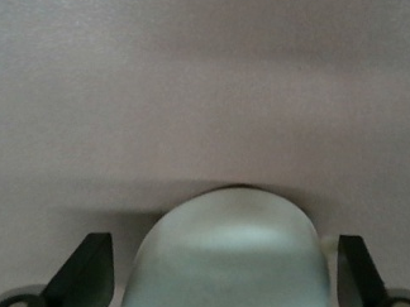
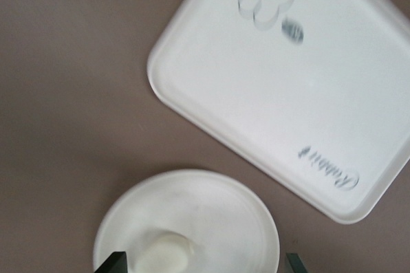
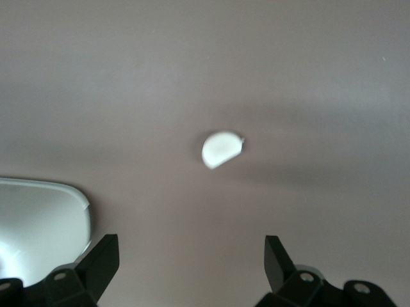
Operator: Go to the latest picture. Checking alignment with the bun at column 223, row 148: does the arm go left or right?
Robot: To reach the bun at column 223, row 148, the hand has to go right.
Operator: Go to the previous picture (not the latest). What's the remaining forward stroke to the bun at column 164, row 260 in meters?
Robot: The approach depth from the fingertips to the bun at column 164, row 260 is about 0.123 m.
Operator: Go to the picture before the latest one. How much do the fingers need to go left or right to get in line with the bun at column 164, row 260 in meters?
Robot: Centering the tool tip on the bun at column 164, row 260 calls for a sideways translation of 0.054 m left.
